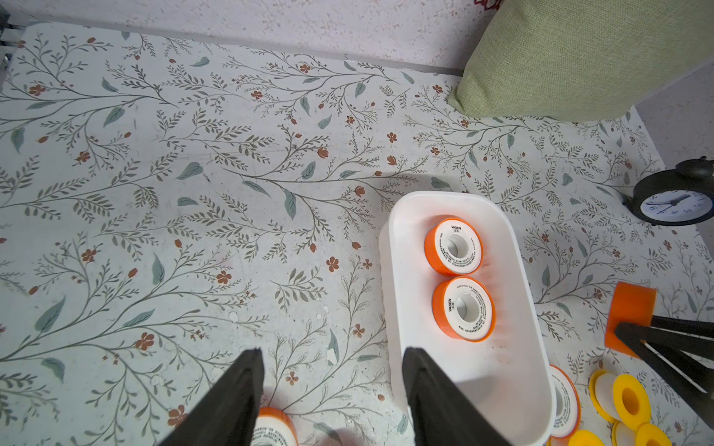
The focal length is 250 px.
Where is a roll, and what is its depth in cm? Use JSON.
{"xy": [452, 243], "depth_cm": 32.4}
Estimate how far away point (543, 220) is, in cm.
39.3
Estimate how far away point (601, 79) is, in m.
0.359
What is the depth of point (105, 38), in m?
0.339
